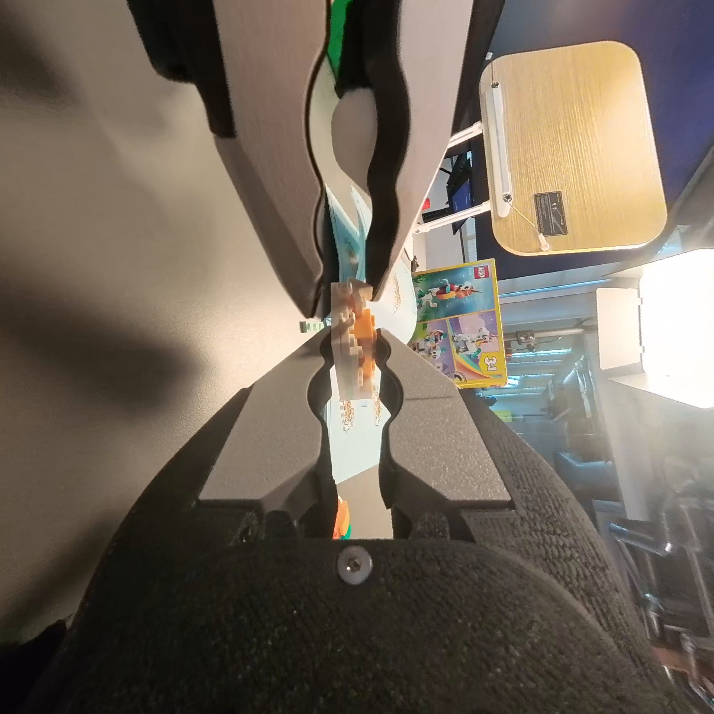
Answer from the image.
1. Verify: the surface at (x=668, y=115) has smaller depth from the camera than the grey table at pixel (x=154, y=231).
no
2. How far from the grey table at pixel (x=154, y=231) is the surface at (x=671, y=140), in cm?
Approximately 204.8 centimeters.
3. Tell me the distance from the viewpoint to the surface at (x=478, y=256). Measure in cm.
Around 200.0 centimeters.
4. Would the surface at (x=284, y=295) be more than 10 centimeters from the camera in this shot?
yes
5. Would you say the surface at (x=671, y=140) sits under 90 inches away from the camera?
yes
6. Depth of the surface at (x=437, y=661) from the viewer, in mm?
Somewhere near 40 millimeters.
